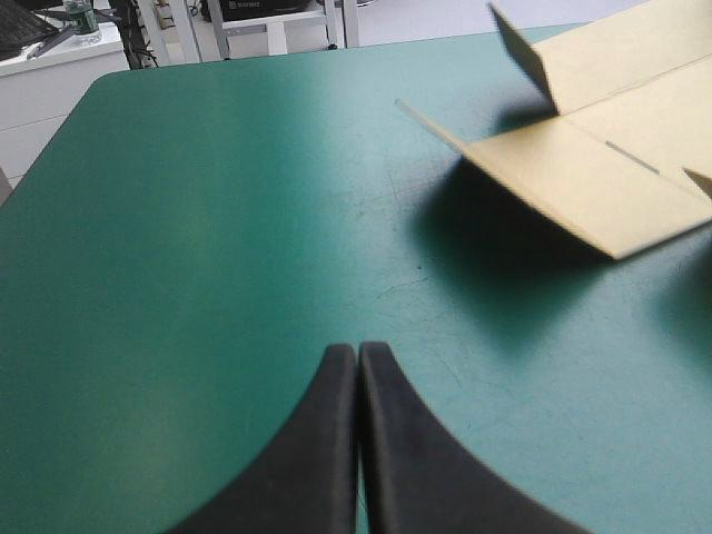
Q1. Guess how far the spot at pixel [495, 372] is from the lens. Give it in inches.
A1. 12 inches

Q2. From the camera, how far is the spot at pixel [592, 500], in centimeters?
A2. 26 centimeters

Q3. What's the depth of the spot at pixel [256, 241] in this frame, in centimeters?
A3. 43 centimeters

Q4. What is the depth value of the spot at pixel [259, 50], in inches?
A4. 113 inches

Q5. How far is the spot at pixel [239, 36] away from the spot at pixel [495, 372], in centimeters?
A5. 298 centimeters

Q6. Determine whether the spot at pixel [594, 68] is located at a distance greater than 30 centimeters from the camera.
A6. yes

